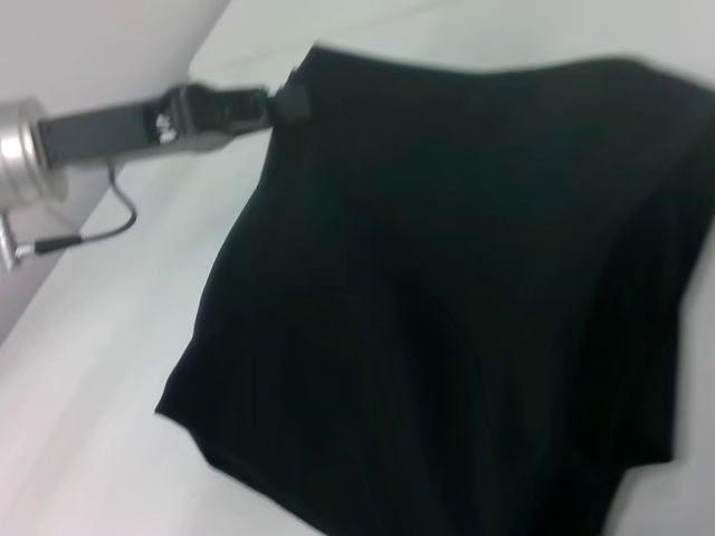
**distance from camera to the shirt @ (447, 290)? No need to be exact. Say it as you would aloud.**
Thirty-two centimetres.

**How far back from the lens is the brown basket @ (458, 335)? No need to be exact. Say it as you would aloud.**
Not found.

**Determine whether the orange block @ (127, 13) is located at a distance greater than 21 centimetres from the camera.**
Orange block not found.

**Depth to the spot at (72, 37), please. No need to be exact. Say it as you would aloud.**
Seventy-seven centimetres.

